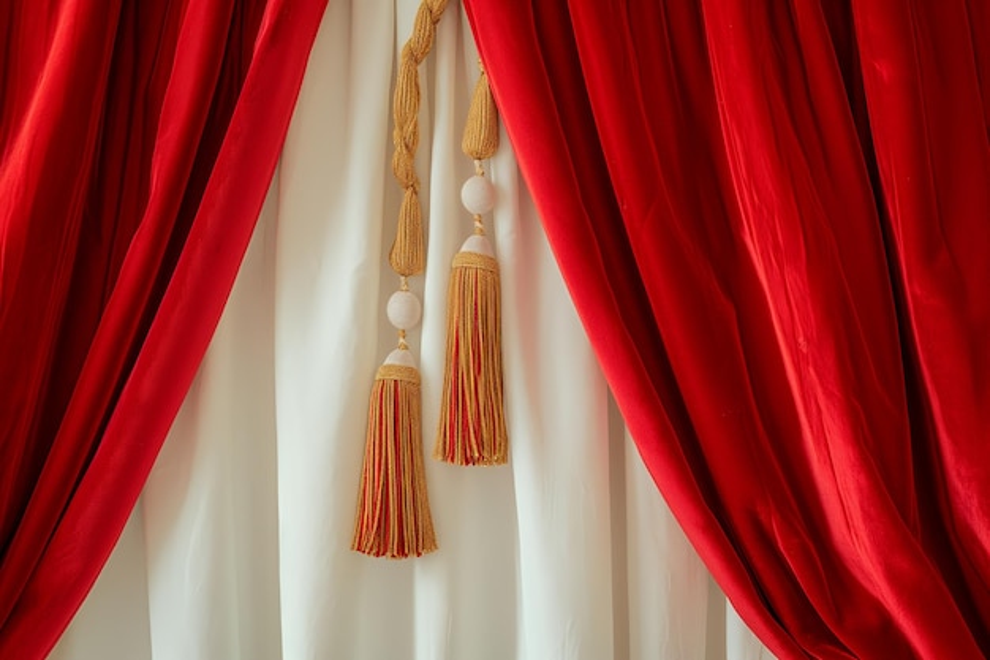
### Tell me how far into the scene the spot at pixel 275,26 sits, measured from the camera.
Looks like 113.2 cm.

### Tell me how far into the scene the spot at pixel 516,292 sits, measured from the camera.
Looks like 114.5 cm.

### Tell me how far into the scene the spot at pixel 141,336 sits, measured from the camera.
Looks like 111.2 cm.

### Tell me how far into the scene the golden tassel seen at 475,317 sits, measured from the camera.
Looks like 111.4 cm.

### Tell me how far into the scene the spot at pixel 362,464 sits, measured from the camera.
Looks like 113.4 cm.

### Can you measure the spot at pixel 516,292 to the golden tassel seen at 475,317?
Around 4.8 cm.

